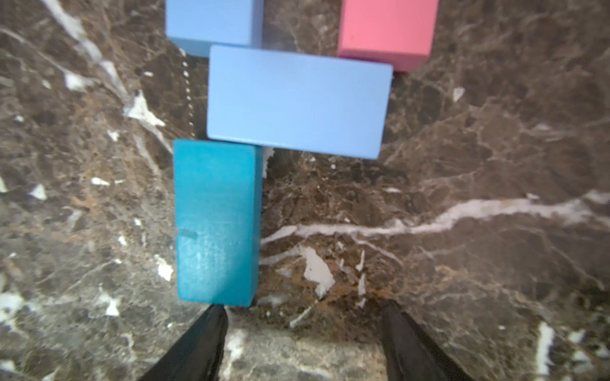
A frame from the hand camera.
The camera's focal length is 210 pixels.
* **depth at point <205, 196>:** 79 millimetres
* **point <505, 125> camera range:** 85 millimetres
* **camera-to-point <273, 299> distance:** 102 millimetres
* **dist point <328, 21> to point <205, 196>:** 78 millimetres
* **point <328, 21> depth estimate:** 81 millimetres
